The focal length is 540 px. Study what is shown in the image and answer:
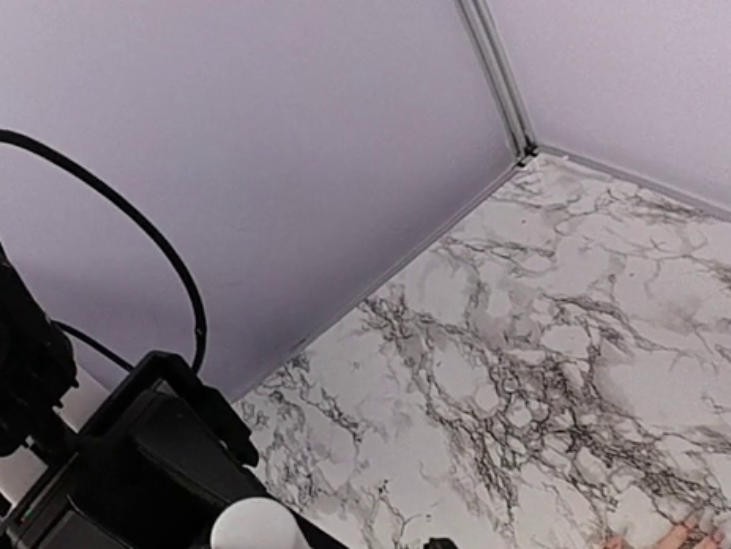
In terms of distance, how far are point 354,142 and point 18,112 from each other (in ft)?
1.381

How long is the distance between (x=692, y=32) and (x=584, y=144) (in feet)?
0.925

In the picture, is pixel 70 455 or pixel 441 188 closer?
pixel 70 455

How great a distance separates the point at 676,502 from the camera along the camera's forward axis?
0.371m

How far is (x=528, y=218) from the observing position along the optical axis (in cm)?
69.7

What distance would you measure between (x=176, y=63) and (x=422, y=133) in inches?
14.03

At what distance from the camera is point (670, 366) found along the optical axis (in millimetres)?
460

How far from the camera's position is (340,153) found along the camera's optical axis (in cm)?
70.5

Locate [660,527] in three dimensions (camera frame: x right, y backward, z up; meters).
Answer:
(0.242, -0.362, -0.199)

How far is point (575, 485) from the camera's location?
426 mm

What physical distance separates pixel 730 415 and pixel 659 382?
0.078m

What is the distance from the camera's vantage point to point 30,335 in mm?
114

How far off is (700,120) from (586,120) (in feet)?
0.631

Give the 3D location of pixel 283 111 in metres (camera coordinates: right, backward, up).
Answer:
(-0.098, -0.644, 0.201)

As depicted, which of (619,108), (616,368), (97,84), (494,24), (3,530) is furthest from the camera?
(494,24)

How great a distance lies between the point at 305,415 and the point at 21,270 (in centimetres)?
38.1

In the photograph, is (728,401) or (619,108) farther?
(619,108)

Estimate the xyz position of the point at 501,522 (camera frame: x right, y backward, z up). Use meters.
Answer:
(0.122, -0.431, -0.214)

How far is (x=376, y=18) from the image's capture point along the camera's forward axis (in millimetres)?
662

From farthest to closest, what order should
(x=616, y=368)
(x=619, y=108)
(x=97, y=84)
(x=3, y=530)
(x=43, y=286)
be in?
(x=619, y=108) > (x=43, y=286) > (x=97, y=84) > (x=616, y=368) > (x=3, y=530)

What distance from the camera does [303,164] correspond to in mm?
684

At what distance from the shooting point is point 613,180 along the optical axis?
67.4 centimetres
